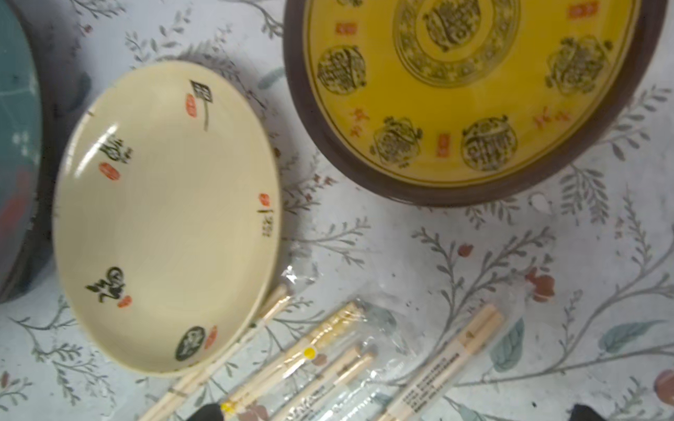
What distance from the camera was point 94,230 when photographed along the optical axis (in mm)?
235

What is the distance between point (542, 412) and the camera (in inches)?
5.04

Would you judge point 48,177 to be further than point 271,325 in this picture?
Yes

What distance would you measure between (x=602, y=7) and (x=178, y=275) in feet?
0.77

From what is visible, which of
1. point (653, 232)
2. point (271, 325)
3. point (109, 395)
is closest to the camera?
point (653, 232)

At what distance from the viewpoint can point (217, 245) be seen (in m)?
0.20

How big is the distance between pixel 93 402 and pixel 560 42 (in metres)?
0.31

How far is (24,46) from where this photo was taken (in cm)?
25.6

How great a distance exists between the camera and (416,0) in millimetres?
161

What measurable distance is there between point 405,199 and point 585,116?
7.4 centimetres

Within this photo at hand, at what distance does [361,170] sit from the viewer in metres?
0.15

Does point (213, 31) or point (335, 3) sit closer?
point (335, 3)

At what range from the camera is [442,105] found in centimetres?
15.2

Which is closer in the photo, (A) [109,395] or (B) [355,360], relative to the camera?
(B) [355,360]

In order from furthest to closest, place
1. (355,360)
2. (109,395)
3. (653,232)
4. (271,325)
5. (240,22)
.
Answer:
1. (109,395)
2. (240,22)
3. (271,325)
4. (355,360)
5. (653,232)

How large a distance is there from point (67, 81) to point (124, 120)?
0.246 ft

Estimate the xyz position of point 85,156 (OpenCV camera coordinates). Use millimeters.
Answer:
(-142, -28, 234)

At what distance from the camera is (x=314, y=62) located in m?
0.17

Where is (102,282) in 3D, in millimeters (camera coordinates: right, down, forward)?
(-133, 40, 229)

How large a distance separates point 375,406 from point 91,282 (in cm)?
17.8

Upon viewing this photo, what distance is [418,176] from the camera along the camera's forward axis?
14.7 cm

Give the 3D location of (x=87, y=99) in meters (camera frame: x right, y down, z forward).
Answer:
(-0.156, -0.065, 0.259)

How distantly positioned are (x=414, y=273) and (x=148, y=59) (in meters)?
0.20
